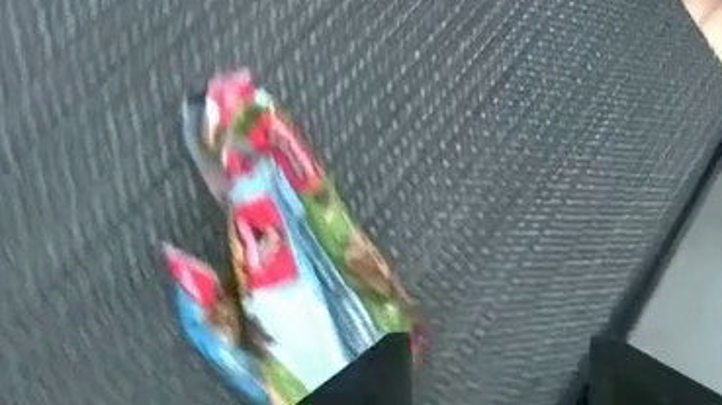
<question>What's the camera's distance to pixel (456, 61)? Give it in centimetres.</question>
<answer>29.3 cm from the camera.</answer>
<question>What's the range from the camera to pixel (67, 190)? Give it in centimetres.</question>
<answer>About 22.9 cm.</answer>
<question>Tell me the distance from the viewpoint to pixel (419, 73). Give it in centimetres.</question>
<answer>Looks like 28.5 cm.</answer>
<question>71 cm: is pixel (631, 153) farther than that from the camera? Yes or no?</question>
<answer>No.</answer>
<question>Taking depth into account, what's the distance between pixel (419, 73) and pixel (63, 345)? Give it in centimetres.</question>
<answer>It comes to 17.5 cm.</answer>
